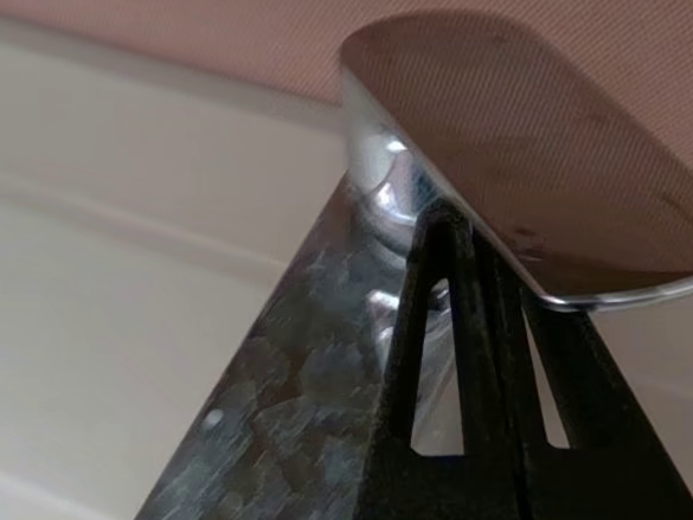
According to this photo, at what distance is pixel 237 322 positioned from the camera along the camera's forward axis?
299 mm

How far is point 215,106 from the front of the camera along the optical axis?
0.270 m

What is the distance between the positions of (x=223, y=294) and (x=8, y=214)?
112 millimetres

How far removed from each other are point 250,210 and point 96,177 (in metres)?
0.073

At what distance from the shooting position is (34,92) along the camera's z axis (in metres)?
0.304

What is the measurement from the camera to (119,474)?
0.876 ft

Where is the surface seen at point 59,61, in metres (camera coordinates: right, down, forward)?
(-0.106, -0.074, 0.292)

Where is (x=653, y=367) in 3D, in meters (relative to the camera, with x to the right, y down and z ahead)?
(0.105, 0.037, 0.251)

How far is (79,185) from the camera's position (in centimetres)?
33.2

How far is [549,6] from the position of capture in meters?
0.198

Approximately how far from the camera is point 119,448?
0.273 meters

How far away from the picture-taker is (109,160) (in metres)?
0.313

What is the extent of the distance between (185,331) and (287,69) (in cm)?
10.9

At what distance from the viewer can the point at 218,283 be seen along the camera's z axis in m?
0.312

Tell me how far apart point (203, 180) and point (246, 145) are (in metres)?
0.032

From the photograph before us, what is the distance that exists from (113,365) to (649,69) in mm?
216

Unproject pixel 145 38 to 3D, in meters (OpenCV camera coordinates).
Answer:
(-0.071, -0.079, 0.277)
